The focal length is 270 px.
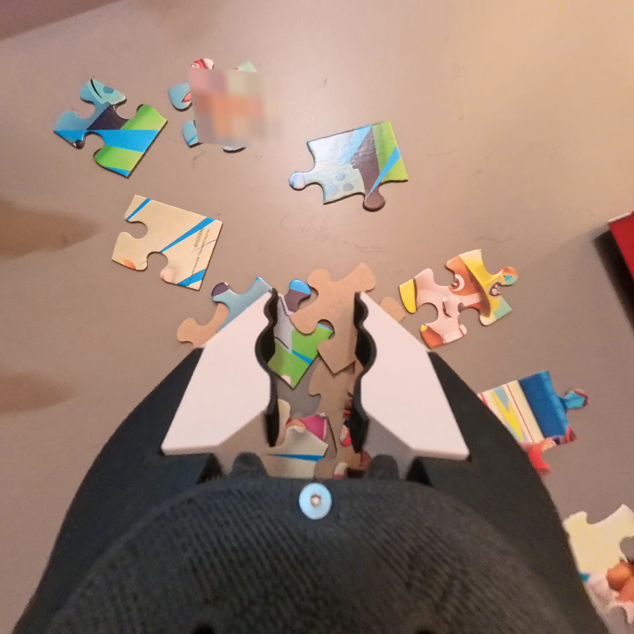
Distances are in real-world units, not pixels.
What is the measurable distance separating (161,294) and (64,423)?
93mm

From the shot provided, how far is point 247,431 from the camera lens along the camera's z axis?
67mm

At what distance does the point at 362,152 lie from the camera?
0.176 meters

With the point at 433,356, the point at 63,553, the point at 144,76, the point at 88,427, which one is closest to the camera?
the point at 63,553

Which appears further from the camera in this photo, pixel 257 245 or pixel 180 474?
pixel 257 245

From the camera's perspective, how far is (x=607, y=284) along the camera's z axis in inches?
6.71

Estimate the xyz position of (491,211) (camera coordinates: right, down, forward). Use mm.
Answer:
(114, -69, 174)

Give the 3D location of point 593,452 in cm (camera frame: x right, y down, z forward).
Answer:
(16.6, 8.2, 16.0)

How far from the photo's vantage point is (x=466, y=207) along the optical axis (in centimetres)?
17.4

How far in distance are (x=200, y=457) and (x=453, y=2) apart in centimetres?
30.9

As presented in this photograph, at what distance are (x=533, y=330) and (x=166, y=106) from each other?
279 millimetres

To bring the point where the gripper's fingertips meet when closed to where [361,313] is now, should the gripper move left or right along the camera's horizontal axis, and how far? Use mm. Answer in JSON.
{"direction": "right", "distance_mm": 20}

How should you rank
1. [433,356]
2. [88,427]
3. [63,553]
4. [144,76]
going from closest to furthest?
[63,553] → [433,356] → [88,427] → [144,76]

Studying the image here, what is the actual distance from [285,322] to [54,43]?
24.5 centimetres

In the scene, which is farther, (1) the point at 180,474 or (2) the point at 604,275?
(2) the point at 604,275

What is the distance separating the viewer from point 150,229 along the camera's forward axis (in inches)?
6.63

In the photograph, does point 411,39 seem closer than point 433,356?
No

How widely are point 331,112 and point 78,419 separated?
0.250m

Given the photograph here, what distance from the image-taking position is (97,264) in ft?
0.545

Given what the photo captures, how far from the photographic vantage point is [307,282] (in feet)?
0.549

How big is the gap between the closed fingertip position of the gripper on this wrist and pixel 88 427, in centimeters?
15.7

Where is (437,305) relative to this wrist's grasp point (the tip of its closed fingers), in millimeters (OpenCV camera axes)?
(76, 7, 15)

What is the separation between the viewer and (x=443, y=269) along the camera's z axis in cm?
17.1

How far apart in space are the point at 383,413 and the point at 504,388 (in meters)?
0.136

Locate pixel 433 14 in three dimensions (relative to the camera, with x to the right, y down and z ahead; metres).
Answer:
(0.082, -0.212, 0.186)

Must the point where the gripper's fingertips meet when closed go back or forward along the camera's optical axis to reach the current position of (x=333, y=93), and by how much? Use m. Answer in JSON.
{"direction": "forward", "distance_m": 0.027}

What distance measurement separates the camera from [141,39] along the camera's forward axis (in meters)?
0.181
